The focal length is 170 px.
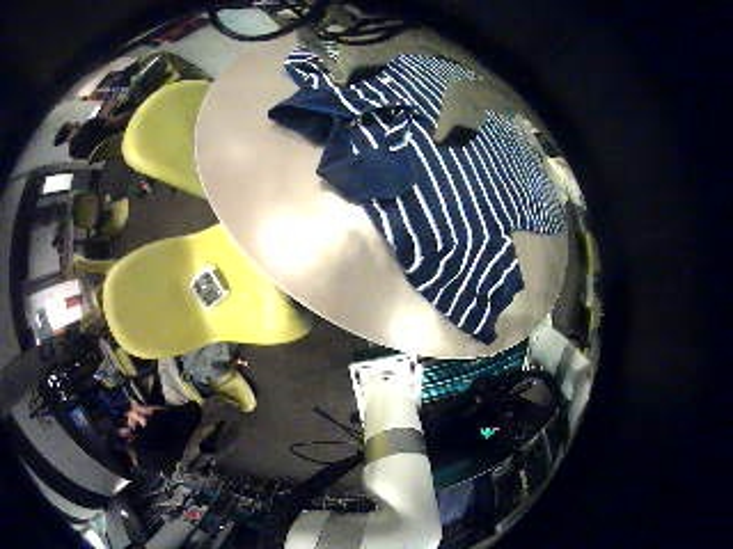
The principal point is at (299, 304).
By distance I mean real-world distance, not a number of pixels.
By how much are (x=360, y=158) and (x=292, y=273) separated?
0.166 metres

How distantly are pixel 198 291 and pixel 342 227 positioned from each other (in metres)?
0.687

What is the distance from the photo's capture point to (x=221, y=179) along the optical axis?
224 mm

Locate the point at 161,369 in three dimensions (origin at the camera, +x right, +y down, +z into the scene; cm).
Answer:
(-99.2, 47.5, 98.8)

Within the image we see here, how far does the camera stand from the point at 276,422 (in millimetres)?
1428

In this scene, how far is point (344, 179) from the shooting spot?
16.0 centimetres

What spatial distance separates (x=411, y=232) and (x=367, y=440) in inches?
11.38

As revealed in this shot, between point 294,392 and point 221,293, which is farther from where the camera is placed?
point 294,392

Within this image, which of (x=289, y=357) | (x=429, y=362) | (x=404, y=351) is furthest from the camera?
(x=289, y=357)

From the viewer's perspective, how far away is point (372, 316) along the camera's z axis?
21.9 centimetres

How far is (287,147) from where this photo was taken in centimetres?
18.5

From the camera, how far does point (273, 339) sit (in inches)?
25.03

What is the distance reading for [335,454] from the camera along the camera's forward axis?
45.44 inches

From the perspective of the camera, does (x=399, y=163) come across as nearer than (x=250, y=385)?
Yes

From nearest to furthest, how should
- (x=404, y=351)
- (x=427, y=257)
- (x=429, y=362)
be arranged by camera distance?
(x=427, y=257)
(x=404, y=351)
(x=429, y=362)

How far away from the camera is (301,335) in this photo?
66.2 centimetres

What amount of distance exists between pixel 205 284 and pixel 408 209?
71.5 cm

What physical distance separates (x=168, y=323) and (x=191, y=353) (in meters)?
0.585

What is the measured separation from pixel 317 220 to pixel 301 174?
0.225ft

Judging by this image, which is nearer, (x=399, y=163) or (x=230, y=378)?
(x=399, y=163)

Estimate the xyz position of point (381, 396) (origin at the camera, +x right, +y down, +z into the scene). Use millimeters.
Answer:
(142, 159, 253)

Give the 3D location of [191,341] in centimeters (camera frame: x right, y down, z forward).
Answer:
(-45.0, 15.9, 64.2)

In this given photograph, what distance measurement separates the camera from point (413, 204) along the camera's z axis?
16.3 cm
